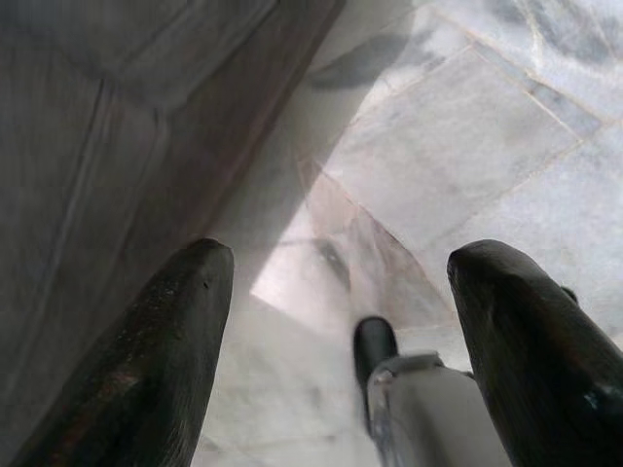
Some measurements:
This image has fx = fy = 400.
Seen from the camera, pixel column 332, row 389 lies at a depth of 24.9 inches.
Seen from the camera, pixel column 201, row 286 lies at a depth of 3.1 inches.
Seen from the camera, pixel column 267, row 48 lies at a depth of 13.5 inches.
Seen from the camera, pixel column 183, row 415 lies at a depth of 2.6 inches.
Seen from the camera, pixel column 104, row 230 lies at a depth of 11.2 inches.
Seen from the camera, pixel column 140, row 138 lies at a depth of 11.1 inches.
